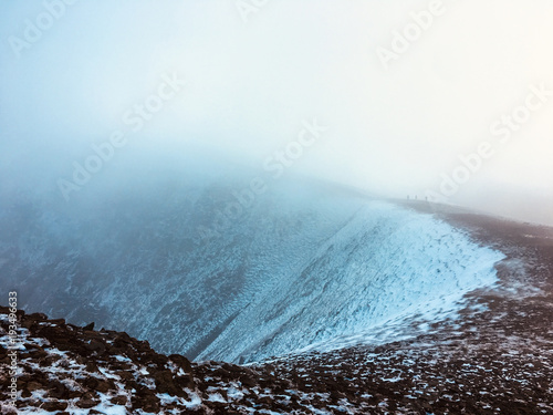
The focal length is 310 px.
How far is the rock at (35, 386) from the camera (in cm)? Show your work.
Endpoints: (22, 385), (46, 386)
Physical span: about 41.2 cm
Span in pixels = sqrt((46 - 22)^2 + (386 - 385)^2) = 24 px
Depth = focal length * physical span / span in pixels = 310 * 41.2 / 24 = 532.2 cm
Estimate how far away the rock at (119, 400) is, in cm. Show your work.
Endpoints: (110, 400), (127, 400)
Physical span: about 31.5 cm
Span in pixels = 127 - 110 = 17 px
Depth = focal length * physical span / span in pixels = 310 * 31.5 / 17 = 574.4 cm
